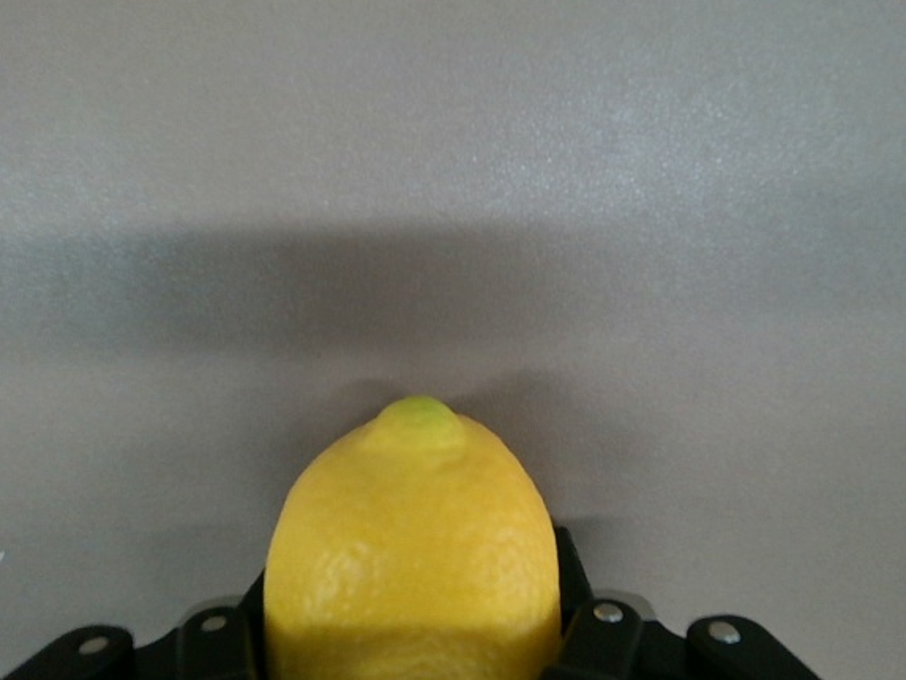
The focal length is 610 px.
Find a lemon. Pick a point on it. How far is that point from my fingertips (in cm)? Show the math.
Where the fingertips would meet: pixel (427, 556), depth ≈ 16.4 cm
Lemon: pixel (412, 568), depth ≈ 10.5 cm
Ahead = object depth - fingertip depth = 10.5 - 16.4 = -5.9 cm
Right of the fingertips ≈ 0.1 cm
Down from the fingertips ≈ -1.9 cm
Distance = √(ahead² + right² + down²) = √((-5.9)² + 0.1² + (-1.9)²) = 6.2 cm
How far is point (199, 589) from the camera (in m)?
0.160
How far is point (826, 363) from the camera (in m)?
0.147
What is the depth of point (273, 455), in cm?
15.3
